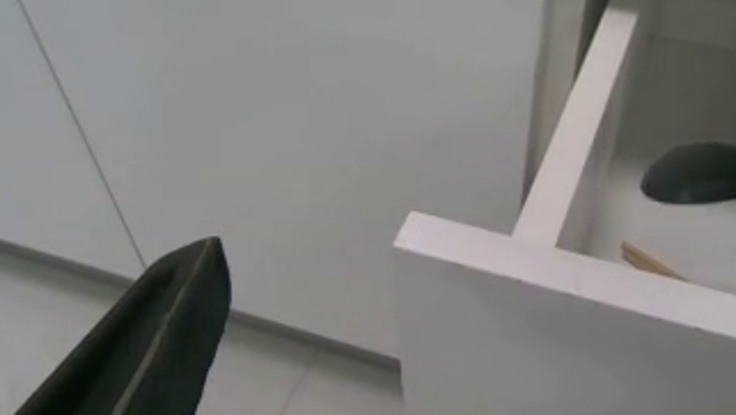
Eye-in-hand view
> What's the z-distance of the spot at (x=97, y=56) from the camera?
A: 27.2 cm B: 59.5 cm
B
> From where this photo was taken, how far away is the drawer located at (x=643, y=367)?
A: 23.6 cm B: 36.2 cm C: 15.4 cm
A
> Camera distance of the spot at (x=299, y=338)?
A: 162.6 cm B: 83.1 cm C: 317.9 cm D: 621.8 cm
B
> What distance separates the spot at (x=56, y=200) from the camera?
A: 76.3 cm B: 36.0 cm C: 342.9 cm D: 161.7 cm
A
